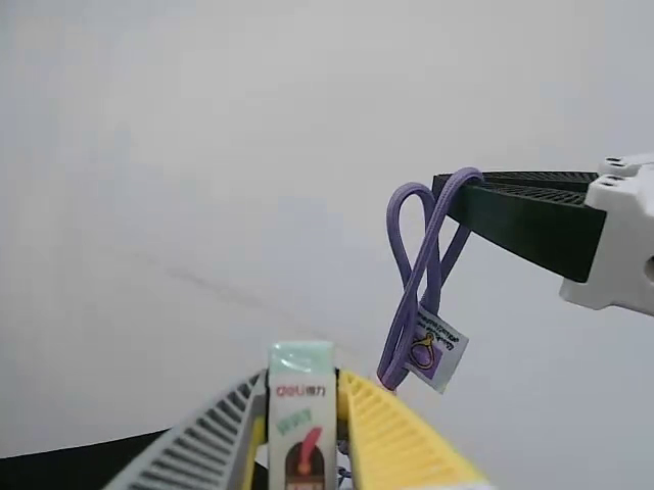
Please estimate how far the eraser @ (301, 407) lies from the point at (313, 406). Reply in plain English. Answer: The distance of the eraser @ (301, 407) from the point at (313, 406) is about 0.3 centimetres.
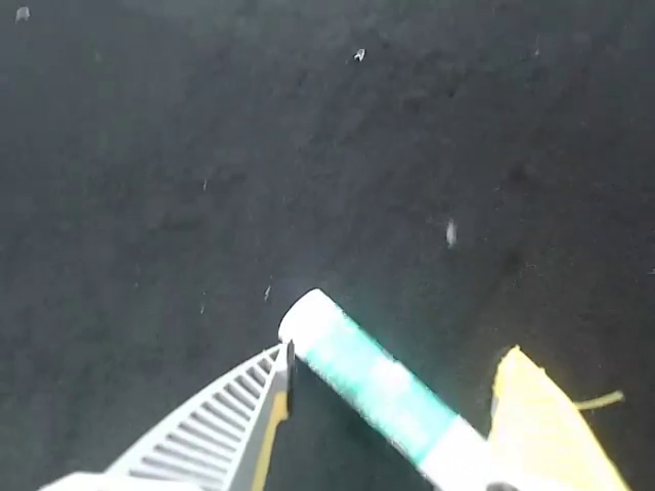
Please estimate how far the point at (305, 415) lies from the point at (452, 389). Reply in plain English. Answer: The distance of the point at (305, 415) from the point at (452, 389) is about 5.3 centimetres.
